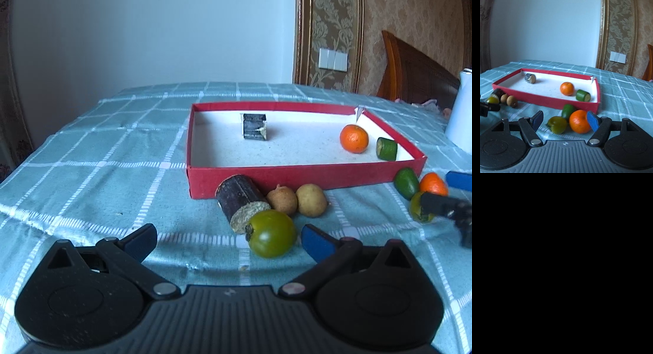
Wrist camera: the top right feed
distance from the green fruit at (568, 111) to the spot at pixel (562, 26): 85.6 centimetres
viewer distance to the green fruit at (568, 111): 19.2 centimetres
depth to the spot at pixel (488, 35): 80.2 centimetres
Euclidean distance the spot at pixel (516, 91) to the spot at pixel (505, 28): 101.0 centimetres
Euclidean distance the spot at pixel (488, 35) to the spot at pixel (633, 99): 144.2 centimetres
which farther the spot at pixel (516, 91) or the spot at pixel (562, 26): The spot at pixel (562, 26)
